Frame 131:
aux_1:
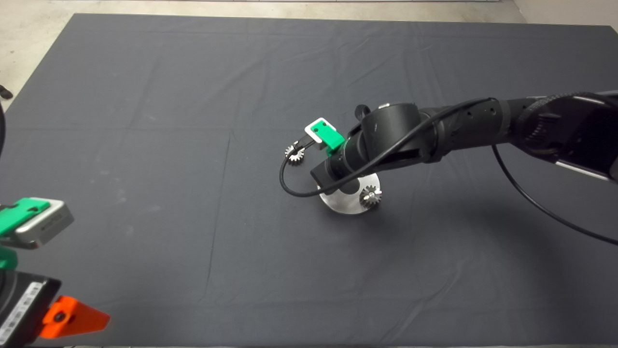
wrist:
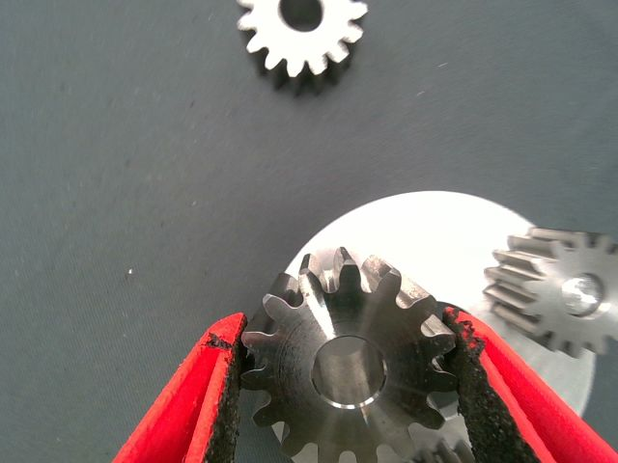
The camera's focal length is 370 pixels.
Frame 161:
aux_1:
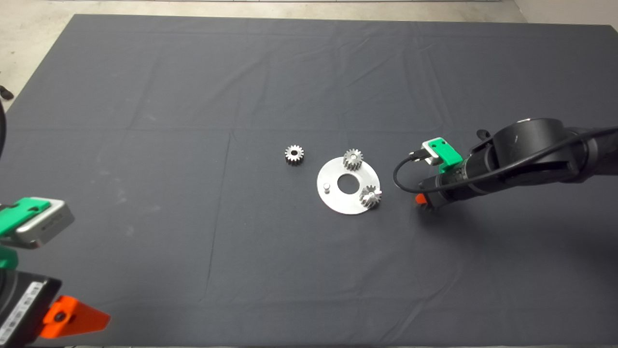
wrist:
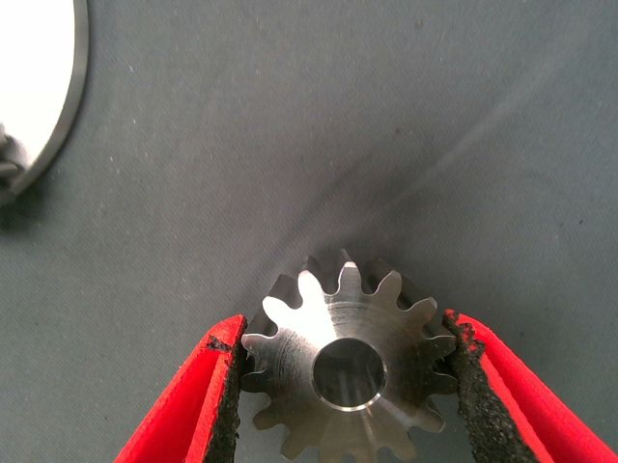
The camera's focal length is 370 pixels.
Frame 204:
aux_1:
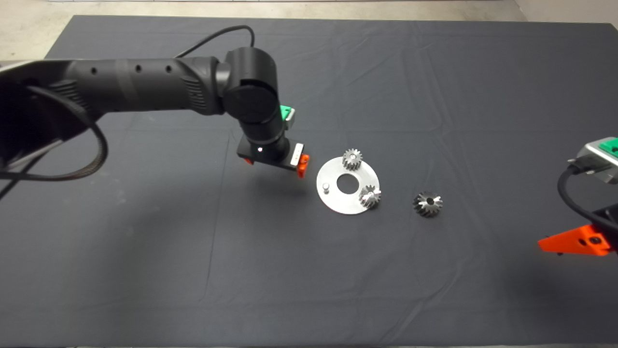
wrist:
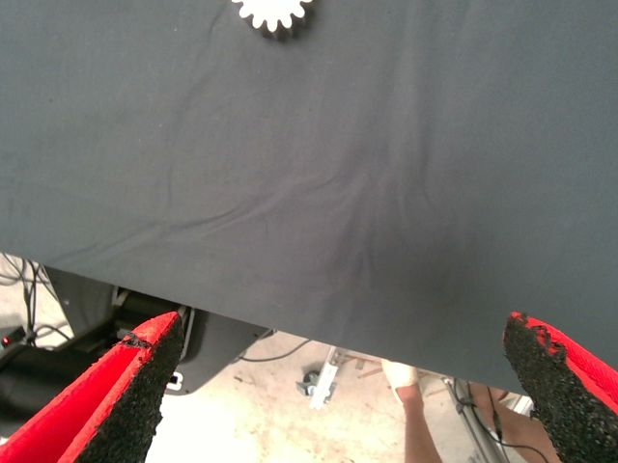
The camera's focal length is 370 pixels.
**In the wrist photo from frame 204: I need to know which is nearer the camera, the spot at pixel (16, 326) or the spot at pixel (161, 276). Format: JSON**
{"value": "spot at pixel (161, 276)"}

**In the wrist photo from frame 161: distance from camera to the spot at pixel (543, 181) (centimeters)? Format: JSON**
{"value_cm": 13.4}

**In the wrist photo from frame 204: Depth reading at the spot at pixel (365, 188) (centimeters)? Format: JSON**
{"value_cm": 29.1}

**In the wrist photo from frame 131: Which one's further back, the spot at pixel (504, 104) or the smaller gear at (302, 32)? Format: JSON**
{"value": "spot at pixel (504, 104)"}

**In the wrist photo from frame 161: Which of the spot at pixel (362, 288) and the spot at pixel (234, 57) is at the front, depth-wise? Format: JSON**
{"value": "spot at pixel (362, 288)"}

